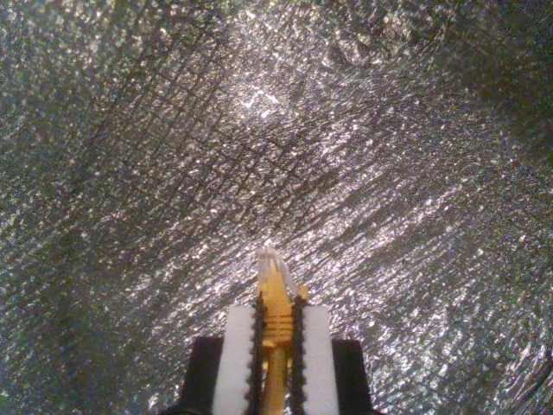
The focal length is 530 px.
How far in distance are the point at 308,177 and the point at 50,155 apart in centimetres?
12.7

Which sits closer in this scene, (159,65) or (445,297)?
(159,65)

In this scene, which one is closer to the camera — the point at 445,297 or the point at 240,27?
the point at 240,27

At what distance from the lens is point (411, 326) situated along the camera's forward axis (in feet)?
0.957

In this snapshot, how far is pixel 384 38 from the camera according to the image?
261 millimetres

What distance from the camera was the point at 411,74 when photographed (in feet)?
0.873

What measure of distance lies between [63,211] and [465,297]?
0.217 meters

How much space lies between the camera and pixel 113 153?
25.9 centimetres

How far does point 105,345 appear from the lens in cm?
27.9

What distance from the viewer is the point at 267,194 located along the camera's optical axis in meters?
0.272

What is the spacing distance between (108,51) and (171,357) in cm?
15.9

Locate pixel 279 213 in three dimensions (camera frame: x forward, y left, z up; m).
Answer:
(0.275, 0.002, -0.005)

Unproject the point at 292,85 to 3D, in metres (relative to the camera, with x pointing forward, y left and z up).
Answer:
(0.262, -0.005, 0.060)

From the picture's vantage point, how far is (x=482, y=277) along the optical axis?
0.292m

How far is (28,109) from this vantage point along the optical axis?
0.820 ft

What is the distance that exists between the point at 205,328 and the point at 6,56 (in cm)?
16.3

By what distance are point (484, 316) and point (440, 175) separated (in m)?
0.085

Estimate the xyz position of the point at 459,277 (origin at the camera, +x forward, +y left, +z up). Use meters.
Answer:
(0.291, -0.097, -0.040)

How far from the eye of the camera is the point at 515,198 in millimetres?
287

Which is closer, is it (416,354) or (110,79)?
(110,79)

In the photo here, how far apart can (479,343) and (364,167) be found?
12.1 centimetres
